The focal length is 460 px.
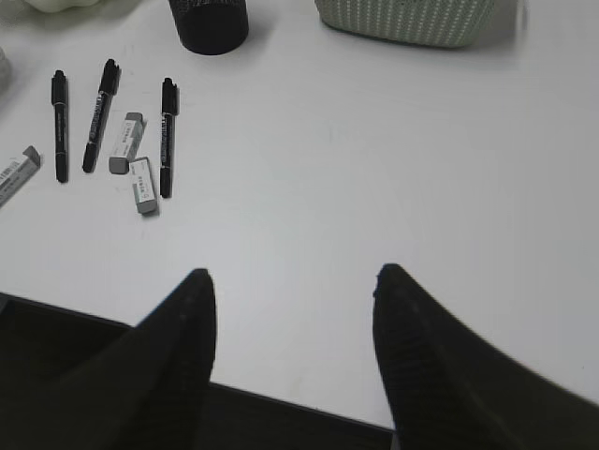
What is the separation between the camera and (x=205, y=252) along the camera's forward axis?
1.181 feet

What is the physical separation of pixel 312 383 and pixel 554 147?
28.8 cm

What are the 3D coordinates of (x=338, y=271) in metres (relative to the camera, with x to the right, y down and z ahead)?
(0.028, 0.048, 0.348)

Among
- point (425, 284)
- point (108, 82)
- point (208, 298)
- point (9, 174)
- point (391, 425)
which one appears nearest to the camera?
point (208, 298)

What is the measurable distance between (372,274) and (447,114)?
0.178 m

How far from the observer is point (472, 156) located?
40.0 centimetres

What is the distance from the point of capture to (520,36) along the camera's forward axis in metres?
0.480

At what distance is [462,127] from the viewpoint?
0.418 metres

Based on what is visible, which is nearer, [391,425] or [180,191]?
[391,425]

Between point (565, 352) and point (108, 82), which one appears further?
point (108, 82)

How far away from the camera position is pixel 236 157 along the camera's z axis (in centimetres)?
40.8

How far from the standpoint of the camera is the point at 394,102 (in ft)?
1.432

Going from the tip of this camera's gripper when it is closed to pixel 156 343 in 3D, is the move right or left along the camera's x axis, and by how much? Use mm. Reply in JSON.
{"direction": "left", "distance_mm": 25}

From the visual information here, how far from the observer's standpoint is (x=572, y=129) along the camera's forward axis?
412 millimetres

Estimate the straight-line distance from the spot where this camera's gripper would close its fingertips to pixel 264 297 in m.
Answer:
0.223

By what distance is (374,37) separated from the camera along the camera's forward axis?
48.5 centimetres

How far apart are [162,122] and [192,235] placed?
0.121 m

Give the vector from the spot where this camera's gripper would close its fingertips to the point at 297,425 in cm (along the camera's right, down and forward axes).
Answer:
(-0.2, 12.1, 19.1)

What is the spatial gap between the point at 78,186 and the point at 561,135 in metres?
0.423

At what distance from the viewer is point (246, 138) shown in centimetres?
41.9

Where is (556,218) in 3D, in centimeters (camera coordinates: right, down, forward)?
(20.2, 0.8, 36.6)

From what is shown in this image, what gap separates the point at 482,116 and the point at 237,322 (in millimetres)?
285

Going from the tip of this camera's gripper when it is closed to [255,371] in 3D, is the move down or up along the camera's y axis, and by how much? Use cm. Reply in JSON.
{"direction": "down", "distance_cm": 8.5}

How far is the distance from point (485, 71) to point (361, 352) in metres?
0.304

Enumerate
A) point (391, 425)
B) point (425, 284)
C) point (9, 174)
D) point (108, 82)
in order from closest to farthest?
1. point (391, 425)
2. point (425, 284)
3. point (9, 174)
4. point (108, 82)

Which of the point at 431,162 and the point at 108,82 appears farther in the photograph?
the point at 108,82

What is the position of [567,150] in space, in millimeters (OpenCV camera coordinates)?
(230, -50, 401)
